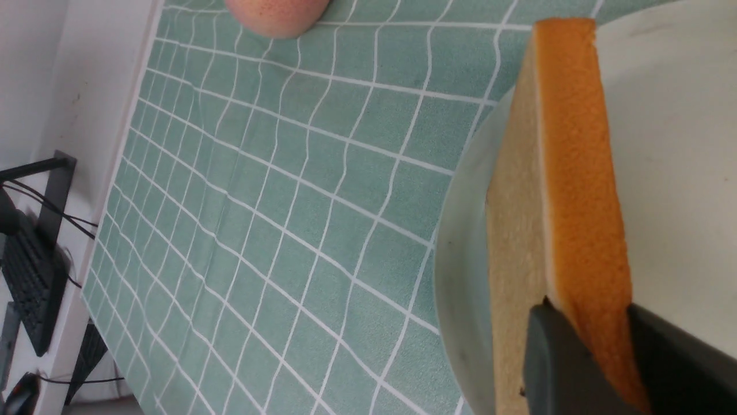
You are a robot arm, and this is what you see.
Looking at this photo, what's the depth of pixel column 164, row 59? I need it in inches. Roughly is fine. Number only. 27
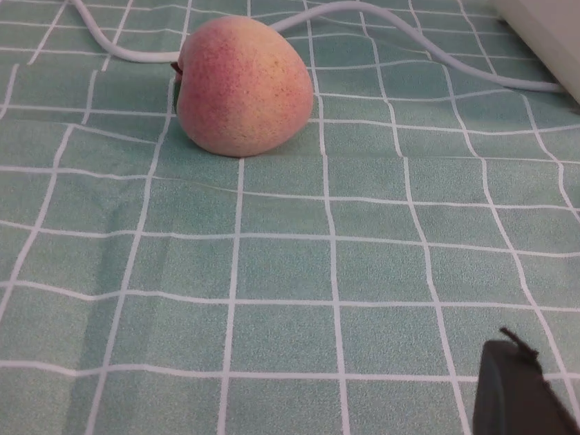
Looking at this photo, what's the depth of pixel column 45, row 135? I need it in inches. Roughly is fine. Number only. 14
